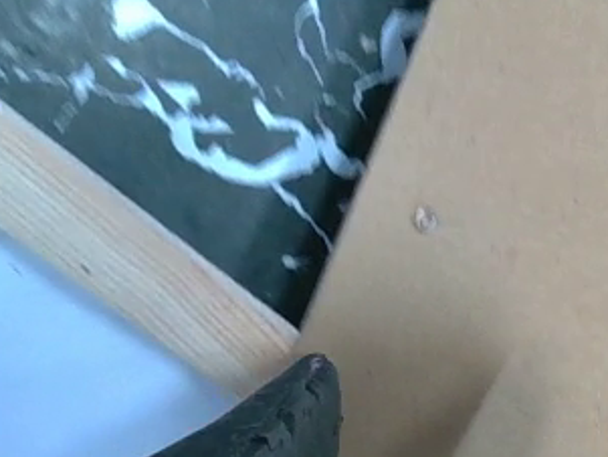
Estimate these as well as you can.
Question: Please tell me the depth of pixel (243, 69) as seen from the camera.
Answer: 17.0 cm

Question: Verify: pixel (370, 189) has smaller depth from the camera than pixel (251, 455).
Answer: no

Question: camera to pixel (277, 9) distance pls
Answer: 17.1 cm

Question: how far away is pixel (477, 160) from the camera in this shot
Answer: 16.7 cm

Question: Pixel (57, 237) is how far from the camera?
Answer: 15.4 cm

Question: If you measured straight from pixel (277, 9) to pixel (57, 237) with a ruler, what would you get?
Answer: 5.8 cm

Question: How far is pixel (590, 439) from where the picture was taken?
Answer: 17.5 cm

Question: I want to know how far pixel (370, 189) is from pixel (251, 455).
Answer: 7.2 cm

